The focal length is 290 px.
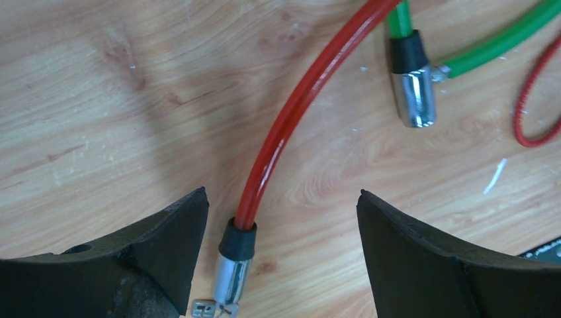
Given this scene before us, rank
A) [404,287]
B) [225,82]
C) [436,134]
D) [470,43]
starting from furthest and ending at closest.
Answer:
[436,134]
[470,43]
[225,82]
[404,287]

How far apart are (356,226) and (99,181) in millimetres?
182

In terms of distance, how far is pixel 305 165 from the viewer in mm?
197

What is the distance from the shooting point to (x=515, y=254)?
29.2 centimetres

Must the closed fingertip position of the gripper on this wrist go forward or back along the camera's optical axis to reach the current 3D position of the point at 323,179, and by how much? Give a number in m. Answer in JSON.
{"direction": "forward", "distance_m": 0.055}

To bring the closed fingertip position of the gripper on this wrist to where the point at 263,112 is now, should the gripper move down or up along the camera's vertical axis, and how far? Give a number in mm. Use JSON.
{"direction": "up", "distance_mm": 48}

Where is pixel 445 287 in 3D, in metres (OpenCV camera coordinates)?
(0.038, 0.030, 0.068)

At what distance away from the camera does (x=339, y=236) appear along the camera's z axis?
8.98 inches

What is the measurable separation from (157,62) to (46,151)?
80 millimetres

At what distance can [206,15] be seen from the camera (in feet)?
0.492

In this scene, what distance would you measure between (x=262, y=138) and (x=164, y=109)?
0.060 m

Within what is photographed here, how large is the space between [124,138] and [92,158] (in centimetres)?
2.2

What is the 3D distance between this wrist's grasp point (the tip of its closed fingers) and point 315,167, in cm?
5.6

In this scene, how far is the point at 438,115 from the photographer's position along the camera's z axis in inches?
8.11

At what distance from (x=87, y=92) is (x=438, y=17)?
0.211m

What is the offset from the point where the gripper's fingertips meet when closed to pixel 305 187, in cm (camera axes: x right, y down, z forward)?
(1.5, 0.1, 5.4)

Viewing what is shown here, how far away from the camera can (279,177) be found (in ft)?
0.643

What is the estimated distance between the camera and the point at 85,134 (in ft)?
0.519

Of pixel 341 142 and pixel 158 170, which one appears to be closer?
pixel 158 170

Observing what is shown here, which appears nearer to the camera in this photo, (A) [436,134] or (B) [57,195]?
(B) [57,195]

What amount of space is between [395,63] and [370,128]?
4.6 centimetres

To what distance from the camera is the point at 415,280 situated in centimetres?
8.3

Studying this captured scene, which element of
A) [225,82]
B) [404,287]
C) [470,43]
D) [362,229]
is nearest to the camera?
[404,287]

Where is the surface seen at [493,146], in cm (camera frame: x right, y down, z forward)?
(16.8, -1.3, 22.9)

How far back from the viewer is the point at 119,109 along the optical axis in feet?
0.517

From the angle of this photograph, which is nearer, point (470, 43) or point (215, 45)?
point (215, 45)

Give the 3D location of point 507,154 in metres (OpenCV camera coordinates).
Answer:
(0.186, -0.006, 0.236)
